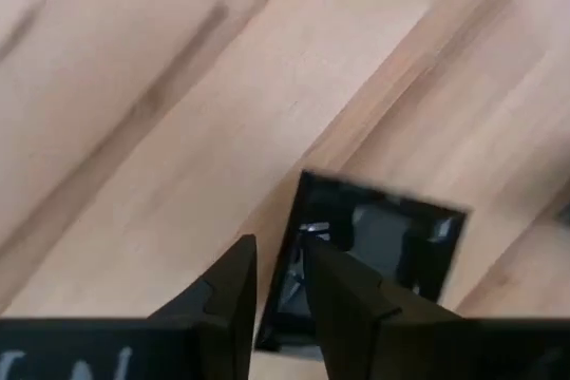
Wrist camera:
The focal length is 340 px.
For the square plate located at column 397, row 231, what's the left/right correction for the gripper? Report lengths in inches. 1.5 in right.
